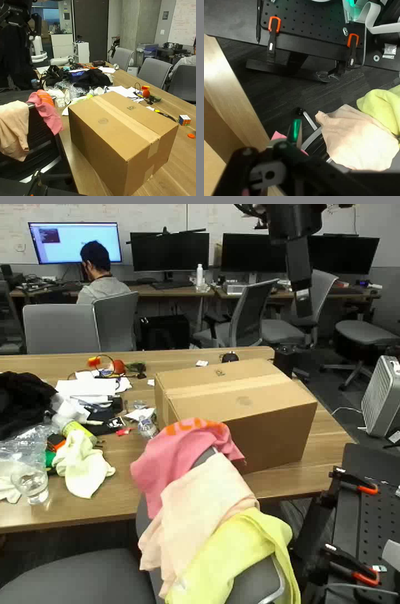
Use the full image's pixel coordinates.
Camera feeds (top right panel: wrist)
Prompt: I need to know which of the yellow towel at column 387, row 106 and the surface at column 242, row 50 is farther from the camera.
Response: It's the surface at column 242, row 50.

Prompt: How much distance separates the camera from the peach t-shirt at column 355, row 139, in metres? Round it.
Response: I'd estimate 0.45 metres.

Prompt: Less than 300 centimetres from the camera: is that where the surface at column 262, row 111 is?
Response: Yes.

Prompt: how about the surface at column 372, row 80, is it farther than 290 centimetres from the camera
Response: No.

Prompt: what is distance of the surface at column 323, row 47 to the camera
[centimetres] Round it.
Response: That's 59 centimetres.

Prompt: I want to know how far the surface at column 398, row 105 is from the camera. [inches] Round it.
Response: Estimated at 18 inches.

